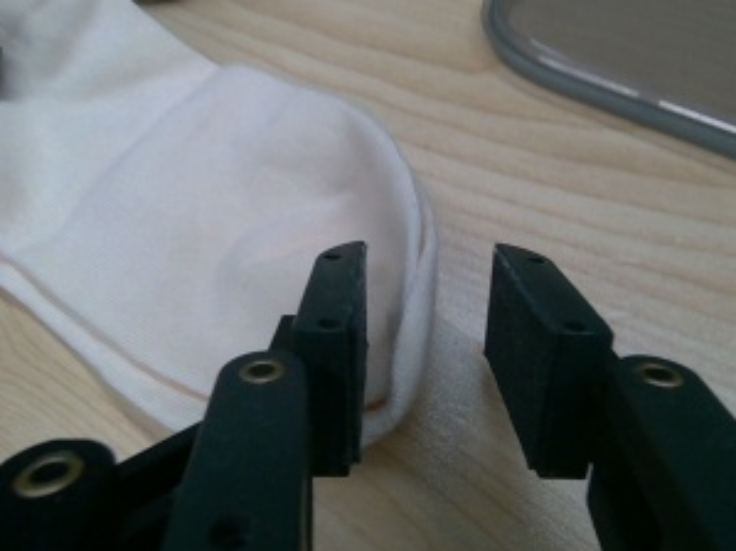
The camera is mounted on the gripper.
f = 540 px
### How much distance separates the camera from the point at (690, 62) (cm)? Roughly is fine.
15

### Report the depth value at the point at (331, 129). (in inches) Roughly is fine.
5

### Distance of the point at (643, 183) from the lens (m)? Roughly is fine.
0.13

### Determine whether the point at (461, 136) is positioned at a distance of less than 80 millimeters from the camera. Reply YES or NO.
NO.

